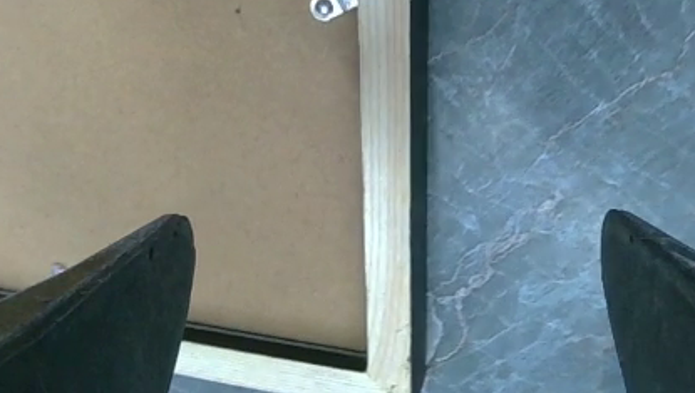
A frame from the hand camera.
Taking depth into account, what's the distance between the spot at pixel (593, 226) and the spot at pixel (144, 357)?
A. 14.0cm B. 24.2cm
Answer: A. 14.0cm
Based on this photo, what's the distance between the spot at pixel (59, 378) and the spot at pixel (493, 300)?
A. 7.8cm B. 16.4cm
Answer: B. 16.4cm
Say which is more distant from the camera: the spot at pixel (365, 360) or the spot at pixel (679, 186).
A. the spot at pixel (365, 360) B. the spot at pixel (679, 186)
Answer: A. the spot at pixel (365, 360)
